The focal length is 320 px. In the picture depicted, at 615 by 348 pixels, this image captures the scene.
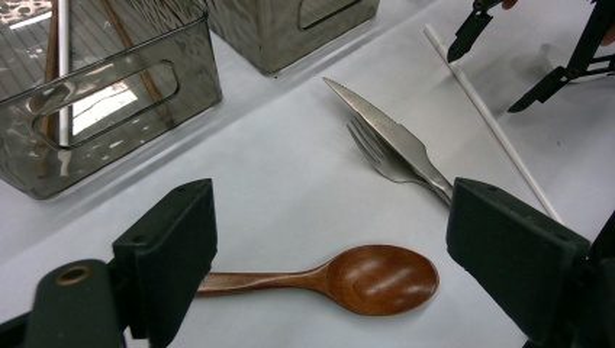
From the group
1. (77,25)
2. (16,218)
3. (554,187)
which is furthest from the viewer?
(77,25)

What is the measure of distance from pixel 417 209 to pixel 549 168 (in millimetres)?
119

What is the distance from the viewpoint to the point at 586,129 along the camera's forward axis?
27.0 centimetres

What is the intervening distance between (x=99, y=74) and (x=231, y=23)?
0.130 metres

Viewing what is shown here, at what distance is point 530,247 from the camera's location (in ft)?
0.226

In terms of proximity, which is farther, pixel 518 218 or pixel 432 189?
pixel 432 189

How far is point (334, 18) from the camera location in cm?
28.3

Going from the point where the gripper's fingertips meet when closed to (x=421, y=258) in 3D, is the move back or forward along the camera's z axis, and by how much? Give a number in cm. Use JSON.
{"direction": "forward", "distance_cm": 7.7}

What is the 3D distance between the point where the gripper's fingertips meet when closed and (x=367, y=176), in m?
0.128

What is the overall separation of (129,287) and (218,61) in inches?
10.19

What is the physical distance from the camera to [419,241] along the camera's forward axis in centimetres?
21.3

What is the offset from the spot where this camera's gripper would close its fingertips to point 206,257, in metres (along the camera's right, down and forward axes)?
(-0.039, 0.016, -0.023)

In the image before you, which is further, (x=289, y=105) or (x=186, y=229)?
(x=289, y=105)

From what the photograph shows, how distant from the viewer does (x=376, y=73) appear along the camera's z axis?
11.43 inches

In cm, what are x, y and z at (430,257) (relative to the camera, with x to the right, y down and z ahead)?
(8.1, 5.5, 20.7)

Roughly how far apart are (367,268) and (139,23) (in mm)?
305

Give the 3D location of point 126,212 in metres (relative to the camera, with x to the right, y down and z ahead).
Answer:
(-0.122, 0.026, 0.212)

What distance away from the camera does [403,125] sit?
261mm

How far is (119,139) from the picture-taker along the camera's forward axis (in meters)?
0.216

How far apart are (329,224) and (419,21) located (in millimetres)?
252

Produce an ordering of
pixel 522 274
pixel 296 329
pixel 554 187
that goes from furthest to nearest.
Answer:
pixel 554 187 > pixel 296 329 > pixel 522 274

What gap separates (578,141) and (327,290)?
24.9 cm

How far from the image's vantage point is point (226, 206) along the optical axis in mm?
218

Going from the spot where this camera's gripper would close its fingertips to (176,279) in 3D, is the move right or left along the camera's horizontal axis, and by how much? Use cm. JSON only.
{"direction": "left", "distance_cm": 4.0}

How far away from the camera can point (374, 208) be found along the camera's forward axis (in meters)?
0.223

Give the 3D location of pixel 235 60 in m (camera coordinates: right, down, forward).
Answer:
(-0.066, -0.105, 0.288)

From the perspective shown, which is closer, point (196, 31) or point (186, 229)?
point (186, 229)
